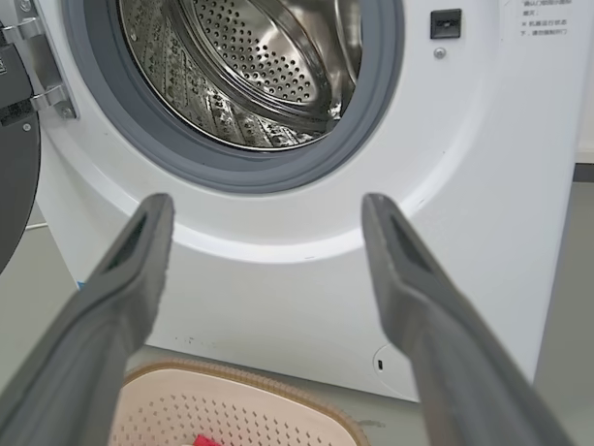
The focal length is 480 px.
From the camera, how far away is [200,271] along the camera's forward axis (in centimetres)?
60.0

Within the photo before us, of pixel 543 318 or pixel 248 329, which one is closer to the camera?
pixel 543 318

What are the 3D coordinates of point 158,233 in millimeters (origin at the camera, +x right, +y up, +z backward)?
(-29, -2, -97)

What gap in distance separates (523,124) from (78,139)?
0.473 metres

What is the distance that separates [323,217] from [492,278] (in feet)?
0.567

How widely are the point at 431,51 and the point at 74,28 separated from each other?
0.356 meters

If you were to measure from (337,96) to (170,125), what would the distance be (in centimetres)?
35.9

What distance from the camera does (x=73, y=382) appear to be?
0.067 m

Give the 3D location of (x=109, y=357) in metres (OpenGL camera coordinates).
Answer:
(-0.030, -0.021, -0.075)

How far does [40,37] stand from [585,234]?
3.004 ft

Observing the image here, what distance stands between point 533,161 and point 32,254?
103.2cm

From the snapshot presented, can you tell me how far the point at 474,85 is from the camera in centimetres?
38.7

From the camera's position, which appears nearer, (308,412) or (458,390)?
(458,390)

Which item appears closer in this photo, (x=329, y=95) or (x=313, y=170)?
(x=313, y=170)

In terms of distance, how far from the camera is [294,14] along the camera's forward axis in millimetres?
771

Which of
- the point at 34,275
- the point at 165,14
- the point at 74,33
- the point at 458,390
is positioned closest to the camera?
the point at 458,390

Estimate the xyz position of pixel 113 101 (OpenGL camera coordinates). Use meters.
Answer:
(-0.205, 0.135, -0.509)

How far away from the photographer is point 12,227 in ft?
1.643

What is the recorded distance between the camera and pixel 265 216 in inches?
21.13

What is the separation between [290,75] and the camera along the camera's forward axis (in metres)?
0.830

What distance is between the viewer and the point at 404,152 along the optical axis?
444 mm

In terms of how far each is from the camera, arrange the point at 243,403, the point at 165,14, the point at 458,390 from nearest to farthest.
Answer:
the point at 458,390
the point at 243,403
the point at 165,14

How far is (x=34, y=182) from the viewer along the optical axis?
0.510m
